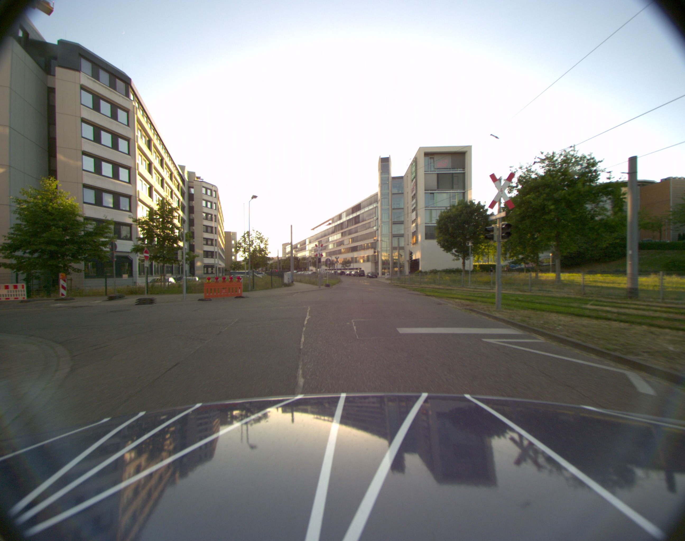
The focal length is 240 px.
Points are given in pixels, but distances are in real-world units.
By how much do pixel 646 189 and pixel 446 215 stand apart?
2885 inches

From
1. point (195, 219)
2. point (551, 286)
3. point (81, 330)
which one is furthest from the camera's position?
point (195, 219)

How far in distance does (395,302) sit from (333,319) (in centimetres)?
467

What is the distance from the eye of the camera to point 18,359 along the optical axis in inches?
196

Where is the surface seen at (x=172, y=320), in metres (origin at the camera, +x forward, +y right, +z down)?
(8.67, -6.16, 1.72)

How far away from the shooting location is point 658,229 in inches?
2070

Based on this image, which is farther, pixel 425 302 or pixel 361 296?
pixel 361 296

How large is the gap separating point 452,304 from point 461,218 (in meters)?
23.9

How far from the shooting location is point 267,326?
7.40 m

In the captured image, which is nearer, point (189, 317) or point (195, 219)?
point (189, 317)

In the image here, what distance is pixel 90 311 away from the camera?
11282mm

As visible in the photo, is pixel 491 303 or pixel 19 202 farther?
pixel 19 202

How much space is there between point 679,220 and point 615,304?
61.0 metres

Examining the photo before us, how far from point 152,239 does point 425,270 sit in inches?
1582

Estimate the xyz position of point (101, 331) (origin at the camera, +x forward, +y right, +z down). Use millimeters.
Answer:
(7314, -7385, 1770)

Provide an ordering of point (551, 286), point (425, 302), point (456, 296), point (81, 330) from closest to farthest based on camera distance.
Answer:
point (81, 330)
point (425, 302)
point (456, 296)
point (551, 286)

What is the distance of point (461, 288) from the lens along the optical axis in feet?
64.5

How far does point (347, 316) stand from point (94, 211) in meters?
29.9

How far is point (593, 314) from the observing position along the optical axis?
811 centimetres

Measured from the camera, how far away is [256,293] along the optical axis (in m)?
17.9

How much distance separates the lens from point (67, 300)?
14423mm

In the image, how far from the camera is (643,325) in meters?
6.39

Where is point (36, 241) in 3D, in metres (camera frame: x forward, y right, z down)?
(16.35, -20.88, -2.16)
